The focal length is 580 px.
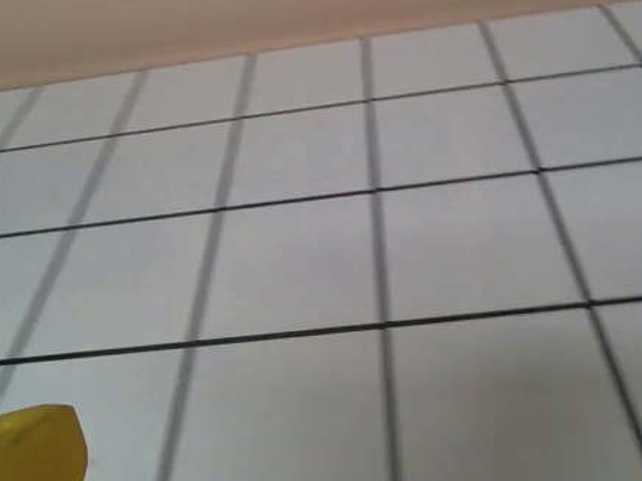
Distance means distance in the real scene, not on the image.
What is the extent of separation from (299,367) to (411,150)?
17.0 cm

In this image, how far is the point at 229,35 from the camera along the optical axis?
20.59 inches

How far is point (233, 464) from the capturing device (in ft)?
0.835

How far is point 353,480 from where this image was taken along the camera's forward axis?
0.240m

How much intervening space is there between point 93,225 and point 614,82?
0.369 m

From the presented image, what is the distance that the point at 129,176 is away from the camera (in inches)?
16.29

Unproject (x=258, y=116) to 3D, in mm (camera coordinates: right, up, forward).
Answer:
(-47, 94, 440)

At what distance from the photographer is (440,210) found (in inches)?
13.22

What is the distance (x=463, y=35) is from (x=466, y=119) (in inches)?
4.66

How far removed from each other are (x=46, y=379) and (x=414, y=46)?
0.357 m

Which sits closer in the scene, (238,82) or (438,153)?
(438,153)

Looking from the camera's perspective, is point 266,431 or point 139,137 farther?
point 139,137

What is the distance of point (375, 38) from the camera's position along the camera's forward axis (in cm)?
49.0

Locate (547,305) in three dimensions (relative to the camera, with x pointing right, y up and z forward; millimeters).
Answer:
(111, -32, 278)

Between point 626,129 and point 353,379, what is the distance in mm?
239

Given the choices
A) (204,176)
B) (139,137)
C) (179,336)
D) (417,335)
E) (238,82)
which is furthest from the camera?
(238,82)

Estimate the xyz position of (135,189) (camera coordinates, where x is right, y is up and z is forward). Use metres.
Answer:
(-0.126, 0.035, 0.402)

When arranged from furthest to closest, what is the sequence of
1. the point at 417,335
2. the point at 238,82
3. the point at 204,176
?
the point at 238,82 > the point at 204,176 > the point at 417,335

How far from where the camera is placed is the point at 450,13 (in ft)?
1.642

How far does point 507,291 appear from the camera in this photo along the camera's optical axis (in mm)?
289

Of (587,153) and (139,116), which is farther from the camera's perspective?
(139,116)

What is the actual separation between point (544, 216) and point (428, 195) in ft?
0.223

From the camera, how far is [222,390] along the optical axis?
0.281 meters
